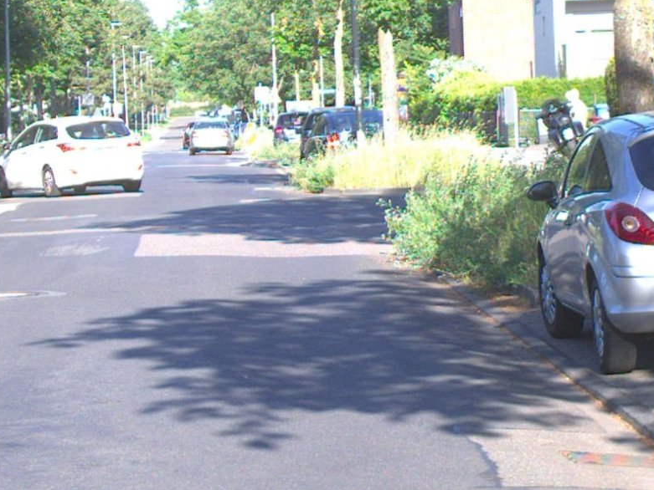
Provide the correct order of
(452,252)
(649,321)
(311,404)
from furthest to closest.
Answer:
(452,252) > (649,321) > (311,404)

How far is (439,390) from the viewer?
15888mm

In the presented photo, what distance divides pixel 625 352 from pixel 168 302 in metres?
6.64

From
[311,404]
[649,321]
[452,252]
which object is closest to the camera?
[311,404]

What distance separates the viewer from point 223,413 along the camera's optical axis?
46.4ft

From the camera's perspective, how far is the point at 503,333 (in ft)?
64.8

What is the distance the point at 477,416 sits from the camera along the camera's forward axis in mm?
14454

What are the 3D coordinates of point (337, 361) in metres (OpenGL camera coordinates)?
(0.06, -0.71, -17.52)

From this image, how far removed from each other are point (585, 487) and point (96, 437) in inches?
101

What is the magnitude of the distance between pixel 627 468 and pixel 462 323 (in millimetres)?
7720

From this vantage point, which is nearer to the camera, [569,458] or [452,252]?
[569,458]

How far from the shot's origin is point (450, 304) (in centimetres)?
2241

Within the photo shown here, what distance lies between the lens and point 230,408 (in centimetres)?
1456

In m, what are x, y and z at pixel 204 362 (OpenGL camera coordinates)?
(-0.73, -0.69, -17.00)

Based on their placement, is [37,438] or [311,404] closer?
[37,438]

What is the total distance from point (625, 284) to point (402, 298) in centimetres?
673

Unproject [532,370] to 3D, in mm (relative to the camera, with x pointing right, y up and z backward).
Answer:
(1231, -744, -17210)

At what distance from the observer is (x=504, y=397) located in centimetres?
1513

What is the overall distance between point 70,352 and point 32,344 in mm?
803

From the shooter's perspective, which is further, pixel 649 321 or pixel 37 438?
pixel 649 321

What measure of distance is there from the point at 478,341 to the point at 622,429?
504 centimetres

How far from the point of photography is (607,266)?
17.1m

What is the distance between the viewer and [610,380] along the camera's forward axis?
16395mm
